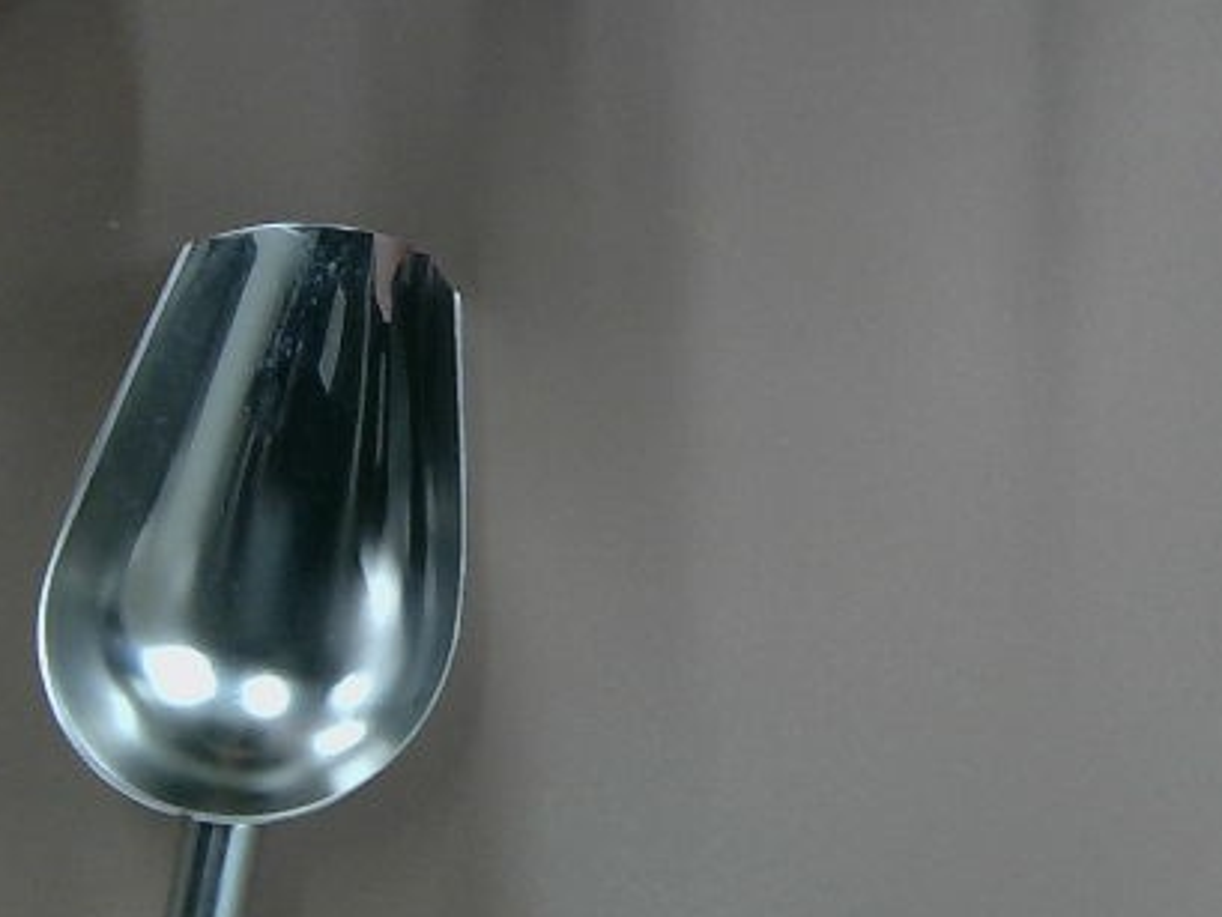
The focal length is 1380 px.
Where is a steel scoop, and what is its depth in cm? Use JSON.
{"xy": [255, 580], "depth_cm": 33.3}
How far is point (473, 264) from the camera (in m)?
0.365
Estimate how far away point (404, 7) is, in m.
0.361
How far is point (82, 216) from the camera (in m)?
0.359
